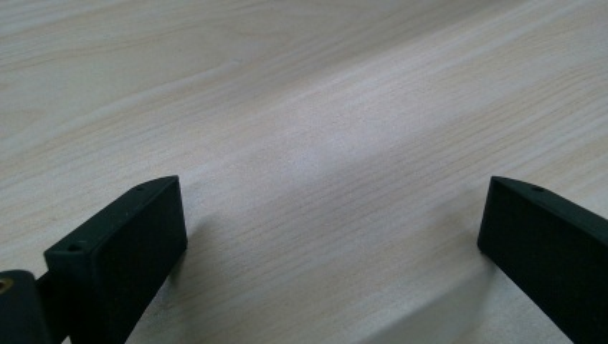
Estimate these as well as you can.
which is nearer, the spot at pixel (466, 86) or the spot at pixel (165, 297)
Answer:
The spot at pixel (165, 297).
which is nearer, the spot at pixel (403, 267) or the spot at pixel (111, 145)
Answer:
The spot at pixel (403, 267).
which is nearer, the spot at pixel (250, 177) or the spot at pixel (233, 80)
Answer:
The spot at pixel (250, 177).
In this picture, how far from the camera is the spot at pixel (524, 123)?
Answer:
164 millimeters.
